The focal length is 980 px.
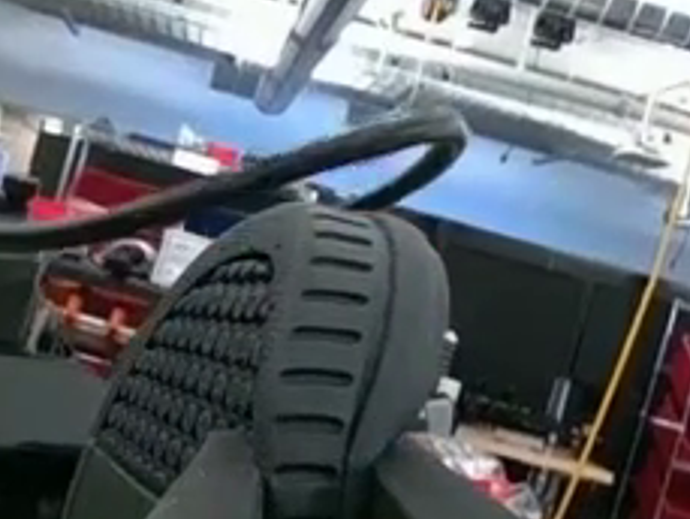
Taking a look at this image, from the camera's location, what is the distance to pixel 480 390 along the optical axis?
5.302 metres

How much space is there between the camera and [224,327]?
0.388 ft

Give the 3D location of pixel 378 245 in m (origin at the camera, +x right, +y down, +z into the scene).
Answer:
(0.003, -0.001, 0.111)

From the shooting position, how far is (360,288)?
0.107m

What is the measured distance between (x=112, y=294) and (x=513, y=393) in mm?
3424

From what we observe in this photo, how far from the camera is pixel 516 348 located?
5.372 m

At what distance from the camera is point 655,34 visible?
4810 millimetres

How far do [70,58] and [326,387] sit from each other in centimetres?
577.0

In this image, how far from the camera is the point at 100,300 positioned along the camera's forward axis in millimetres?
2301

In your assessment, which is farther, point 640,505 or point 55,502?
point 640,505

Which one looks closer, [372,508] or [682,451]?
[372,508]

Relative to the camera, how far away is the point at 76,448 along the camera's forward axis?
0.235m

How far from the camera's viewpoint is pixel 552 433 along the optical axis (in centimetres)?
528.9

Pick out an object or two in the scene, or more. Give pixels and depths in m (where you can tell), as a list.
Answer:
- looped cable (188, 200)
- black slide (281, 360): 0.102 m

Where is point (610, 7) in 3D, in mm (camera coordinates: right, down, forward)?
(1187, -1145, 4689)

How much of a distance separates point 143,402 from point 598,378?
5.514 m

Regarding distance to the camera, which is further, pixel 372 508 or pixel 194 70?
pixel 194 70

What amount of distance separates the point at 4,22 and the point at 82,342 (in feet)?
12.480
